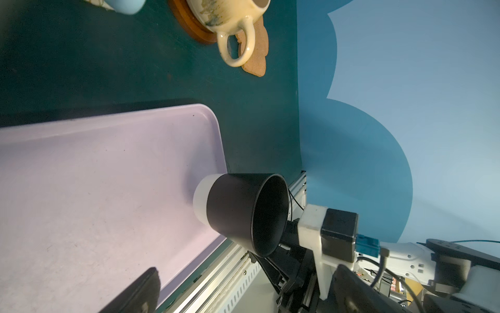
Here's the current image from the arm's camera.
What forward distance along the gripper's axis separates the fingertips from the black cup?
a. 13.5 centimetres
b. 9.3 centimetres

b. 9.3 centimetres

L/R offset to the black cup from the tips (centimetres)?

left 1.4 centimetres

